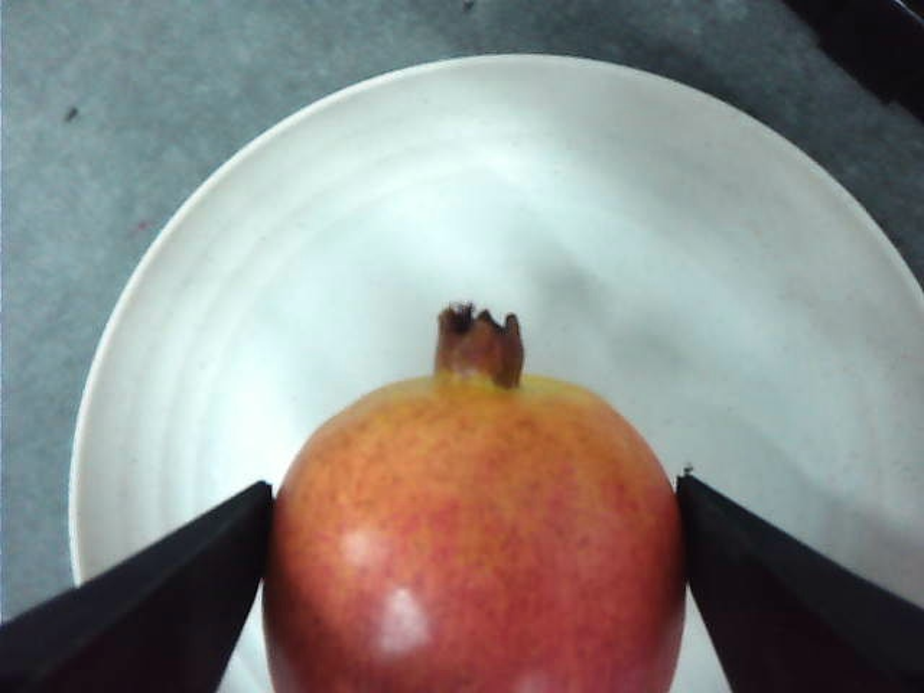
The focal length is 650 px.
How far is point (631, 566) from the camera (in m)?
0.097
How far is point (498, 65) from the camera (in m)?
0.146
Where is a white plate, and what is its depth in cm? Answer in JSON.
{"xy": [722, 233], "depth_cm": 15.8}
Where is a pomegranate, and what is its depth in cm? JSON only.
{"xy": [477, 536], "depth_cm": 9.2}
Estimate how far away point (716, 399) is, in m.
0.159
